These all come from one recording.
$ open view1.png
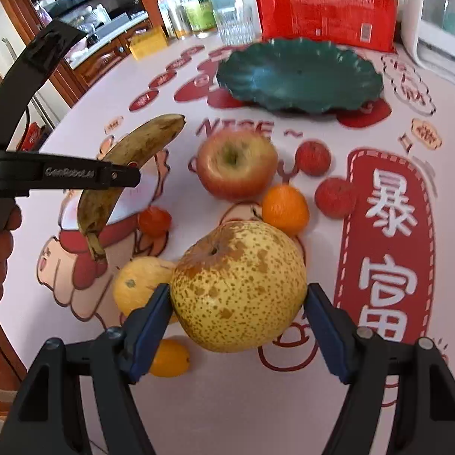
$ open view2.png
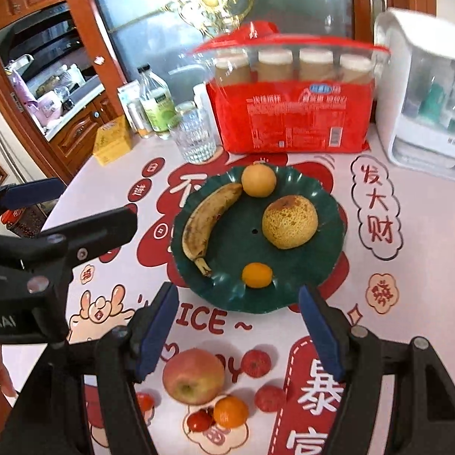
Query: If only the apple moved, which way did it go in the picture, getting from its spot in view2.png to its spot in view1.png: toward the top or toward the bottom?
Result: toward the top
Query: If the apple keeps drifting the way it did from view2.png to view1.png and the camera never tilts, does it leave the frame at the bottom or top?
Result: top
